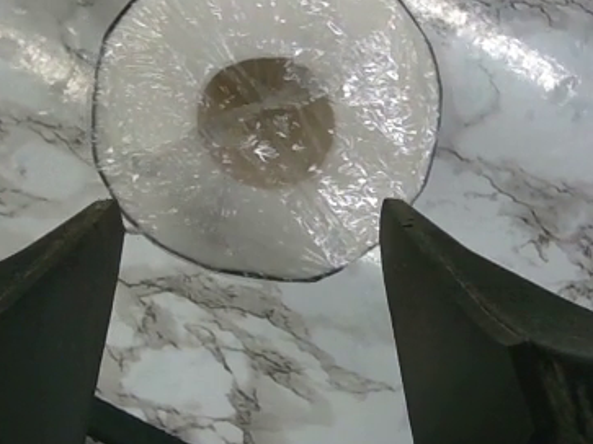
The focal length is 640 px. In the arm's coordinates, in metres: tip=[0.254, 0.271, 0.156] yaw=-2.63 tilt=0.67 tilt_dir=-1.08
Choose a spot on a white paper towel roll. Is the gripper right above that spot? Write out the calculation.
White paper towel roll: at (267, 82)
Spot straight below the gripper: (250, 176)
Error right in the image ≈ 0.005 m
Error up in the image ≈ 0.027 m
Image right, in the arm's axes = (cos(yaw), sin(yaw)) = (cos(-2.63), sin(-2.63)) = (-0.872, -0.490)
Image up, in the arm's axes = (-sin(yaw), cos(yaw)) = (0.490, -0.872)
Move = error right × image right + error up × image up = 0.005 × (-0.872, -0.490) + 0.027 × (0.490, -0.872) = (0.009, -0.026) m
New position = tip + move = (0.254, 0.271) + (0.009, -0.026) = (0.263, 0.245) m
Distance to move = √(0.009² + (-0.026)²) = 0.028 m
Lined up (within 0.02 m)? 0.028 ≥ 0.02, so no
